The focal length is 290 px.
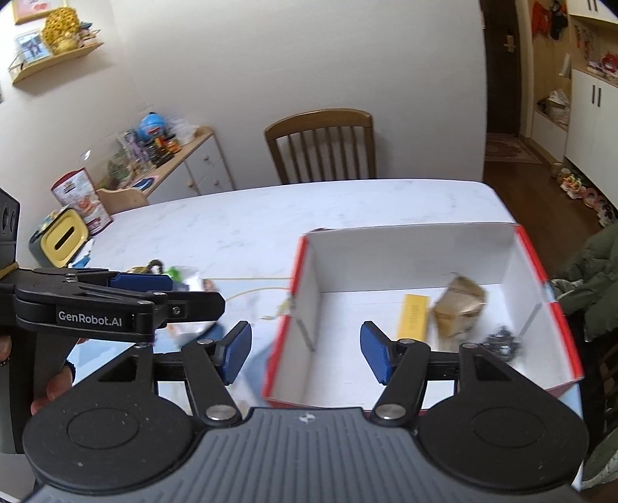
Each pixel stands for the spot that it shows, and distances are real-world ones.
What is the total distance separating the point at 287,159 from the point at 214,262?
830 mm

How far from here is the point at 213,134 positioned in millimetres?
1265

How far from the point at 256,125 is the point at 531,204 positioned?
181.8cm

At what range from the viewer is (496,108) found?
6.883 ft

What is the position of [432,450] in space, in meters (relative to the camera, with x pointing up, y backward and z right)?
(-0.036, -0.042, 0.024)

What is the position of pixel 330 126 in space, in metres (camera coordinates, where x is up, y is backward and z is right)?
(0.531, -1.077, 0.100)

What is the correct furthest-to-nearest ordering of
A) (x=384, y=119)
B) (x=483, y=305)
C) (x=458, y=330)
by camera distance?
(x=384, y=119)
(x=458, y=330)
(x=483, y=305)

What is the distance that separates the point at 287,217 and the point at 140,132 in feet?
3.487

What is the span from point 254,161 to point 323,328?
116.5cm

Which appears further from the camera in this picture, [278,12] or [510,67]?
[510,67]

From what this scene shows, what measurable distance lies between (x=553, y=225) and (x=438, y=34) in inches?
53.48

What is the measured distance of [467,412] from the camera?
5.1cm

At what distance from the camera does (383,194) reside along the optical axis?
577mm

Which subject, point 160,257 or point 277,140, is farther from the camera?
point 277,140

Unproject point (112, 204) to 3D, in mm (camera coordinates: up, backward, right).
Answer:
(192, -849, -688)

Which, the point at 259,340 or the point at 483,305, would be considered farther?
the point at 259,340

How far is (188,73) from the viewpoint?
1056mm

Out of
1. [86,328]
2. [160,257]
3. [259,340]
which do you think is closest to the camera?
[86,328]

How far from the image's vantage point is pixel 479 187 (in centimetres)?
53.1

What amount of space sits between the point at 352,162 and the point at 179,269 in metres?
0.977

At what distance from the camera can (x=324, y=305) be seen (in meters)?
0.400

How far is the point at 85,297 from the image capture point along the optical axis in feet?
0.342

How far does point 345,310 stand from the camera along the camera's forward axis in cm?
38.7
